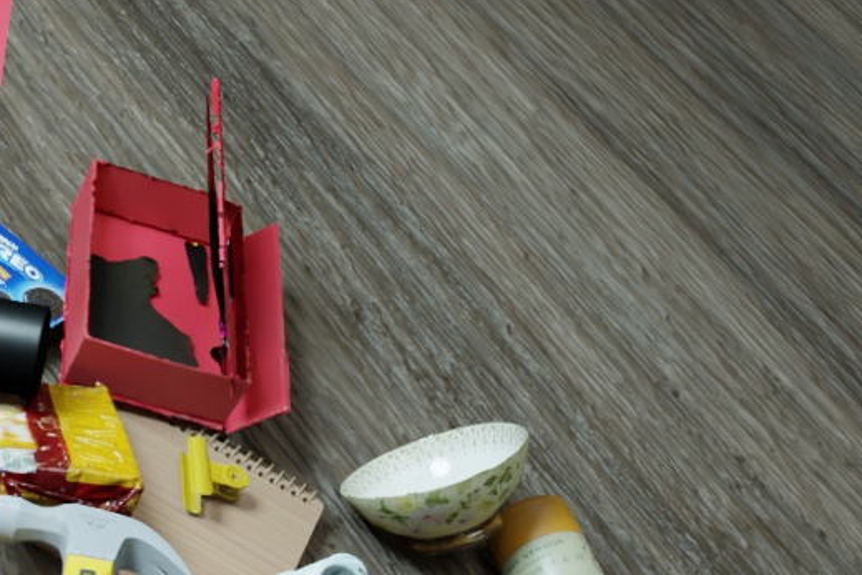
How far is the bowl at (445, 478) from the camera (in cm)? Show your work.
Endpoints: (339, 494), (529, 438)
True span ≈ 14.6 cm
Span in pixels = √((529 - 339)² + (494 - 438)²) = 198 px
Focal length ≈ 1520 px
Distance = focal length · true span / span in pixels = 1520 · 14.6 / 198 = 112.1 cm
